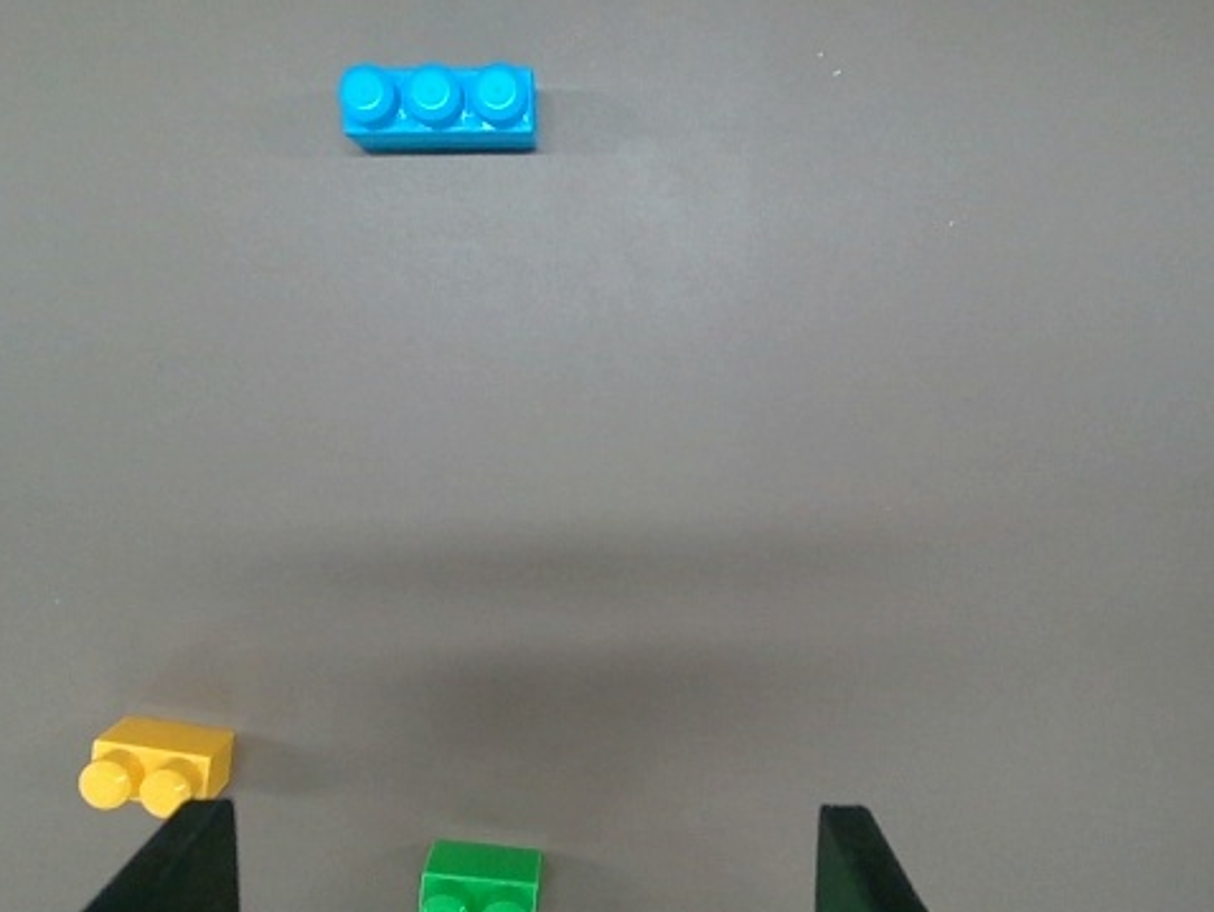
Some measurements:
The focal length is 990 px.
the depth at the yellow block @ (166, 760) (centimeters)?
About 52 centimeters
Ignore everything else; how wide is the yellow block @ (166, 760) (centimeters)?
About 7 centimeters
